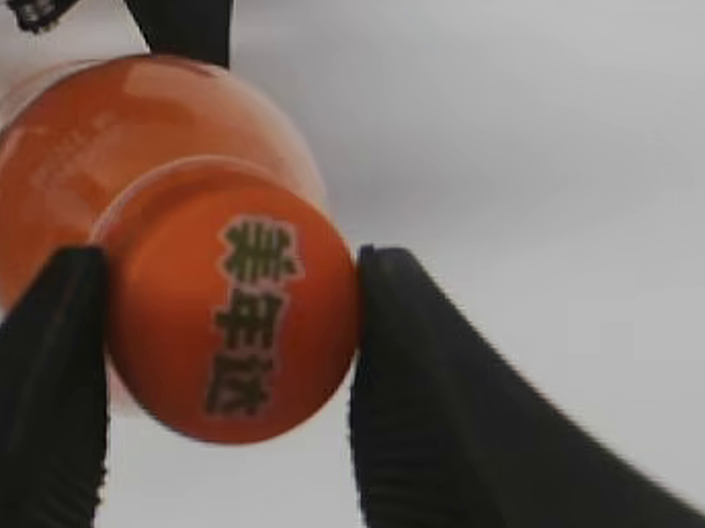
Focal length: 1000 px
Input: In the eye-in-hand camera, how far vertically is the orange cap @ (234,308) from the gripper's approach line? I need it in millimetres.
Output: up 11
